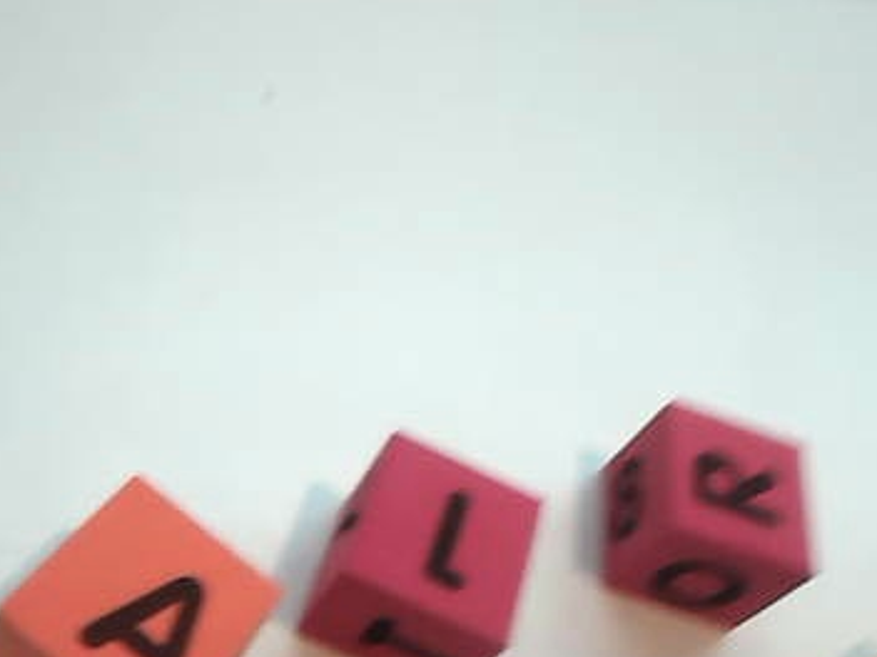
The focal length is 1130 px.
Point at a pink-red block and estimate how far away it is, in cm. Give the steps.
Position in the image: (708, 538)
Edges: (603, 480), (808, 552)
Size in the image = sqrt((808 - 603)^2 + (552 - 480)^2) = 217 px
Actual size ≈ 7.3 cm
Distance = focal length * actual size / size in the image = 1130 * 7.3 / 217 = 38.0 cm
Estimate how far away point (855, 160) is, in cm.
59.6
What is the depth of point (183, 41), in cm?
48.5
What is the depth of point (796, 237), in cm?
54.0
